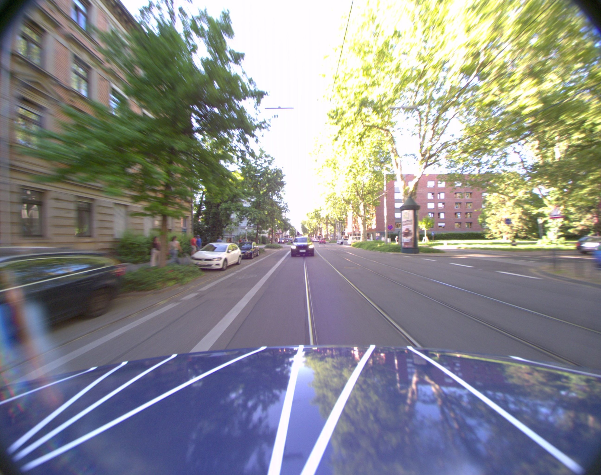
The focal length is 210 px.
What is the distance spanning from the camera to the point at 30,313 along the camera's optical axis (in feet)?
10.9

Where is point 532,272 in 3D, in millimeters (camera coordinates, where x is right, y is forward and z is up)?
(11020, 10073, -1534)

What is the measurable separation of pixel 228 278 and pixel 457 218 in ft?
244

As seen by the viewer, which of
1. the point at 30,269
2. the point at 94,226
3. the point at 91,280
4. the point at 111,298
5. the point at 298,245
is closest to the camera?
the point at 30,269

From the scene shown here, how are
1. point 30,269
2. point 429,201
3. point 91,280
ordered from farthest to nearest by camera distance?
point 429,201 → point 91,280 → point 30,269

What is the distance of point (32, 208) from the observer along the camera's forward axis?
887 cm

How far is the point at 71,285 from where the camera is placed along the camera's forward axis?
4.03m

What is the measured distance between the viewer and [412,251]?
62.1 ft

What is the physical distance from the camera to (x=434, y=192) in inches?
2515

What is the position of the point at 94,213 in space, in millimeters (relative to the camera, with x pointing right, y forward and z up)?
(-10873, 11069, 1387)

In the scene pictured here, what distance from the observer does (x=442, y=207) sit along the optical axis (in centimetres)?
6366

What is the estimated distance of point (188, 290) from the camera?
24.6 feet

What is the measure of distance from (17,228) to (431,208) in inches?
2961

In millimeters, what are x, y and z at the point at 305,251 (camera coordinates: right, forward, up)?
(288, 17293, -984)

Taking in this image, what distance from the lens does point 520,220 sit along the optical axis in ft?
134

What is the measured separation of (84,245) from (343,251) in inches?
870

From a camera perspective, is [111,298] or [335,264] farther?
[335,264]

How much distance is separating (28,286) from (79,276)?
79cm

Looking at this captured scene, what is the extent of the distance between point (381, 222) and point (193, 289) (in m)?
63.1

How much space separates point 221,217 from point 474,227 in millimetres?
72806

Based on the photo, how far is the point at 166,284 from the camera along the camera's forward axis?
23.7ft

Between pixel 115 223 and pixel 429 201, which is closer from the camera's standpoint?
pixel 115 223

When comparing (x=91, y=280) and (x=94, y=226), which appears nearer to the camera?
(x=91, y=280)
